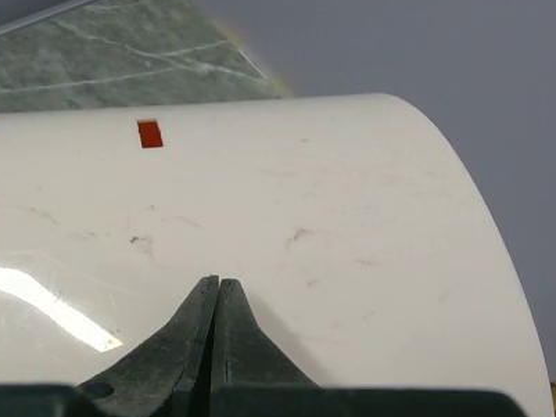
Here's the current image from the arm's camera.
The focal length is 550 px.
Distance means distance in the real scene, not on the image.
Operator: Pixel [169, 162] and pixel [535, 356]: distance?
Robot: around 12.2 centimetres
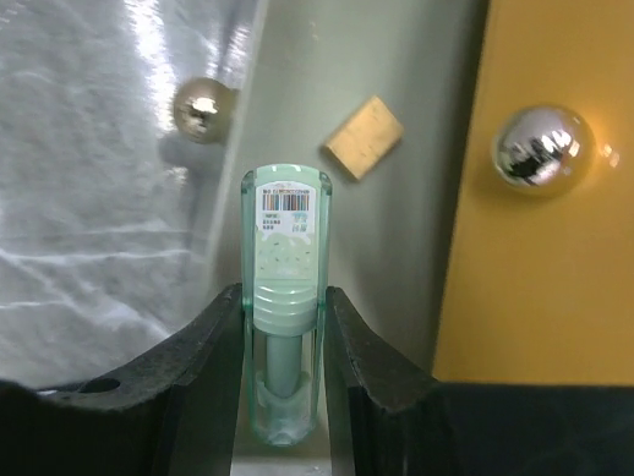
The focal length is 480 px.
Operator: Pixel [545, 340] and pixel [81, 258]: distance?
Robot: around 18.7 centimetres
